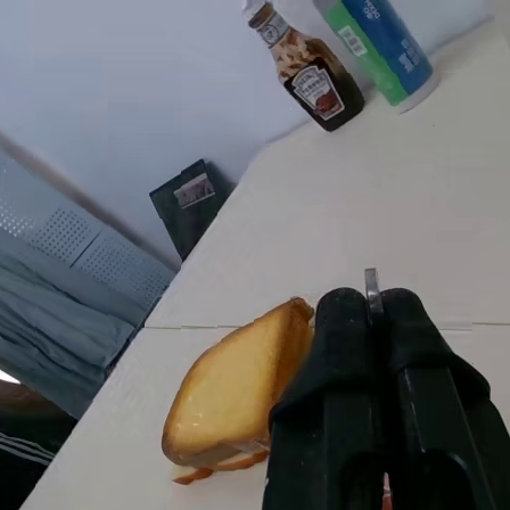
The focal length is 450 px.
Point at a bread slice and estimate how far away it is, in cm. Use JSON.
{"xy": [229, 392], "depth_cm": 31.3}
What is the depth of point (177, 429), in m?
0.33
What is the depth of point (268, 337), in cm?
32.1
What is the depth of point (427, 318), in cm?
8.4
